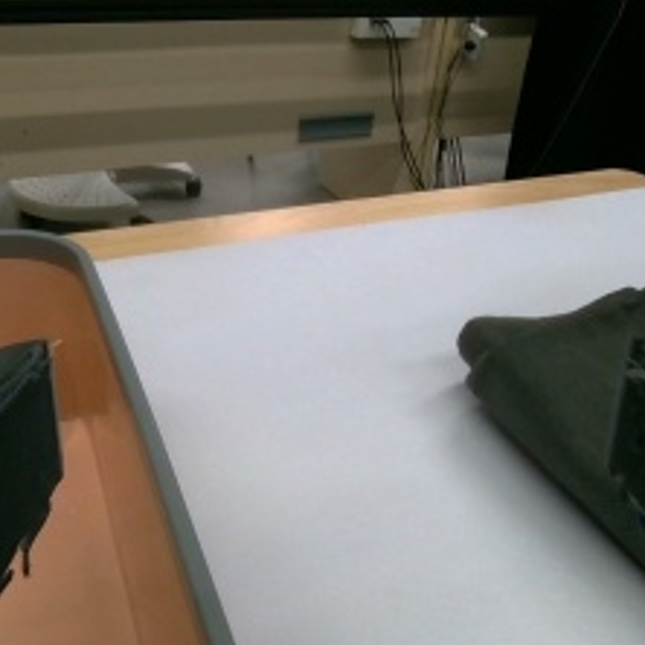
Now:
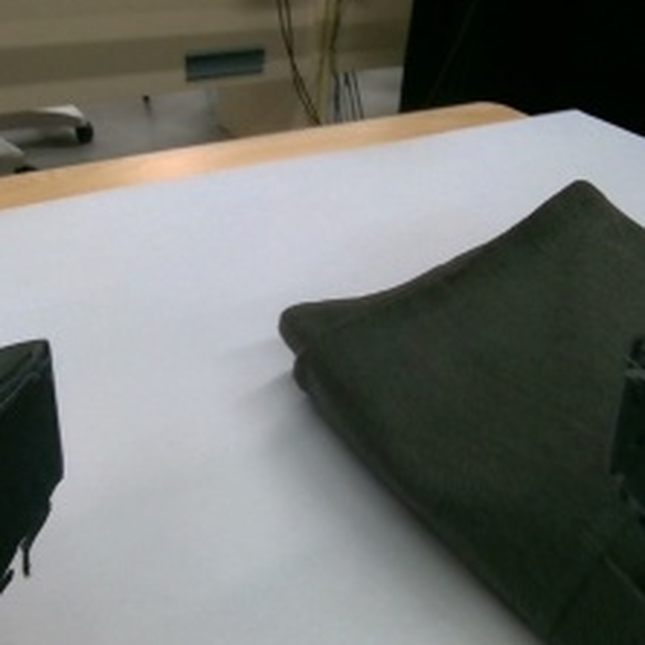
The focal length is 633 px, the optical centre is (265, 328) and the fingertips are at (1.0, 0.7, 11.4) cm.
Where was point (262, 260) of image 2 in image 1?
[423, 297]
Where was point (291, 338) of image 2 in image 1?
[474, 346]
